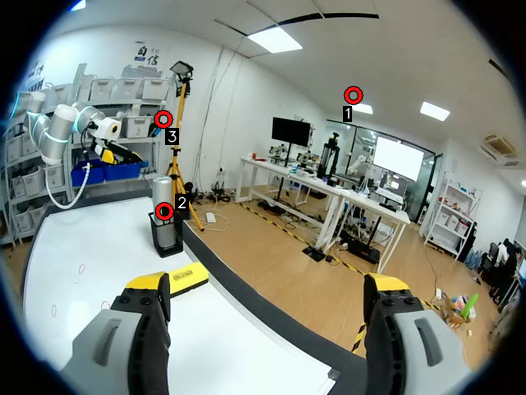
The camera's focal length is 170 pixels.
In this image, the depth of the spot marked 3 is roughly 1.6 metres.
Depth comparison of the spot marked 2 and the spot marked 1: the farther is the spot marked 1.
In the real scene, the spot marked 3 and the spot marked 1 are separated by 3.9 metres, point to point.
